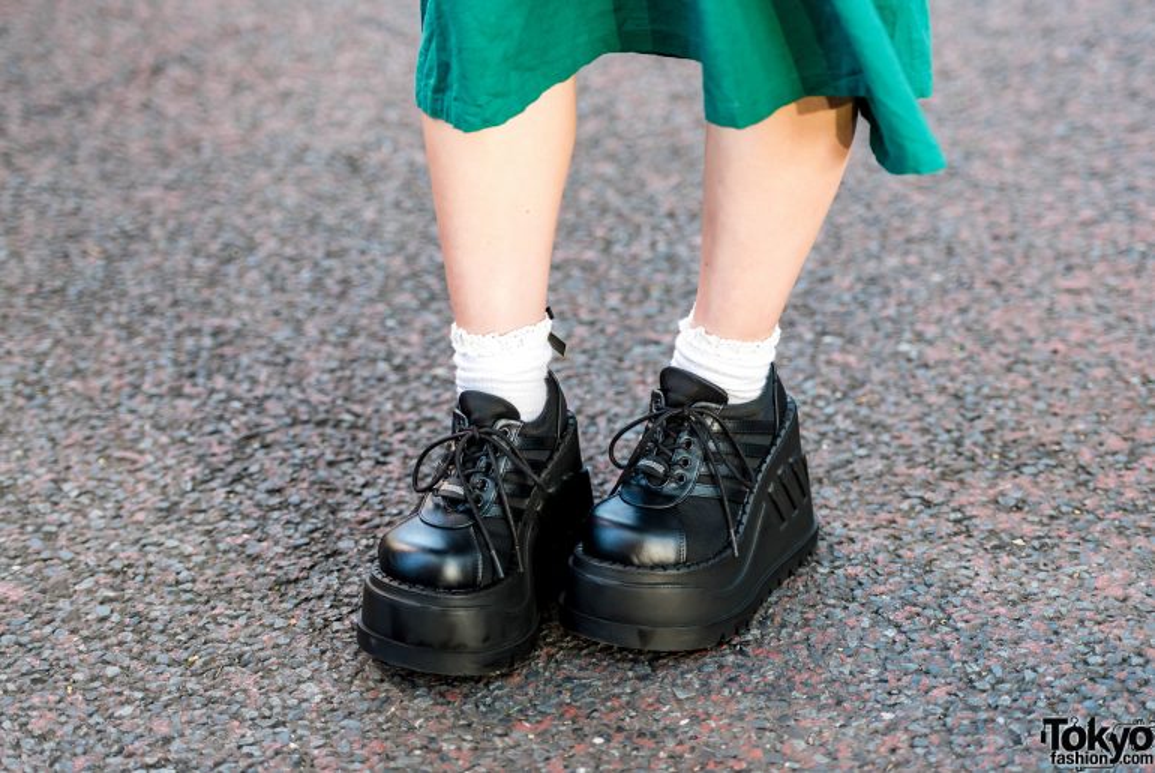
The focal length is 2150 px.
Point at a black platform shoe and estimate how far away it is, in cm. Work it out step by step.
Pixel: (480, 541)
Edge pixels: (411, 667), (558, 388)
Apparent span = √((558 − 411)² + (667 − 388)²) = 315 px
Physical span ≈ 23.1 cm
Depth = focal length × physical span ÷ apparent span = 2150 × 23.1 ÷ 315 = 157.7 cm
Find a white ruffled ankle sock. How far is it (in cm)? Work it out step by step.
Pixel: (725, 359)
Edge pixels: (674, 341), (767, 372)
Apparent span = √((767 − 674)² + (372 − 341)²) = 98 px
Physical span ≈ 7.5 cm
Depth = focal length × physical span ÷ apparent span = 2150 × 7.5 ÷ 98 = 164.5 cm
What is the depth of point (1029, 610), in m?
1.652
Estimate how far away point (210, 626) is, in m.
1.655
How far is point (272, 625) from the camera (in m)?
1.657
